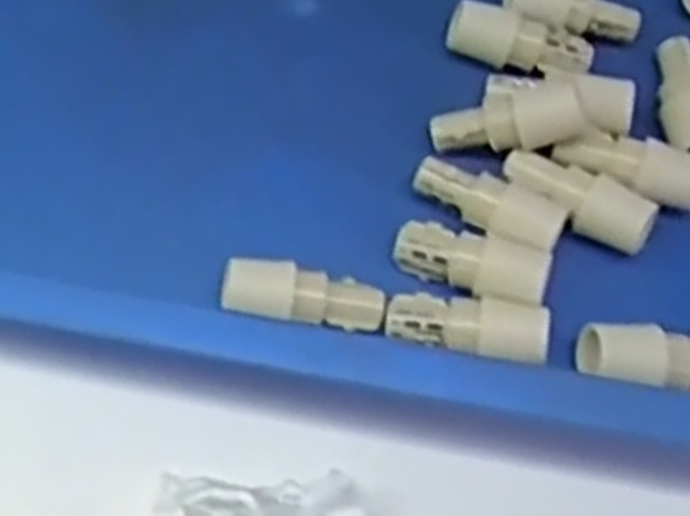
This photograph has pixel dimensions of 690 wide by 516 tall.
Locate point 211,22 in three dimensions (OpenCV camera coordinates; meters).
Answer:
(-0.056, -0.100, 0.459)

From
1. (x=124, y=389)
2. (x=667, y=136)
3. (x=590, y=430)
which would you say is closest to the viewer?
(x=590, y=430)

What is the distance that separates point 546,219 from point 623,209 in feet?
0.092

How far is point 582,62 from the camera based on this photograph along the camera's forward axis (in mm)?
437

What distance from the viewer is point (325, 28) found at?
0.454 meters

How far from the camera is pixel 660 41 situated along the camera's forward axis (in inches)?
17.87

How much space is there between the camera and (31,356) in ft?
1.279

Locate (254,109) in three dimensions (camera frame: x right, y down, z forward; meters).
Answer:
(-0.036, -0.060, 0.439)

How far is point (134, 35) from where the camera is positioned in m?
0.450

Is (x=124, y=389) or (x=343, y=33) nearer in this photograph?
(x=124, y=389)

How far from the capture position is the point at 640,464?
1.188 feet

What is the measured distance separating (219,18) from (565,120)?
0.154 meters

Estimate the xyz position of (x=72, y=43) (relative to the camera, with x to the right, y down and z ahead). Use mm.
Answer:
(-112, -88, 444)

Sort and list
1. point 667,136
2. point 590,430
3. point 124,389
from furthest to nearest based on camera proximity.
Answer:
1. point 667,136
2. point 124,389
3. point 590,430

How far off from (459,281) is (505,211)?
0.030 m

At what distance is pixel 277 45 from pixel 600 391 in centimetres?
19.4

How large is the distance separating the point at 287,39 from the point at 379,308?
133 mm

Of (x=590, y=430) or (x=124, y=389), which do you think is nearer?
(x=590, y=430)

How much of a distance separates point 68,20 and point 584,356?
0.244 metres

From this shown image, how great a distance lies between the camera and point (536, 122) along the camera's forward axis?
0.401m

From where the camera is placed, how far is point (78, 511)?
37.8cm

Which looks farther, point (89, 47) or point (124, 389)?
point (89, 47)

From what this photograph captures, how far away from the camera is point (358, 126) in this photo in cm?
43.1
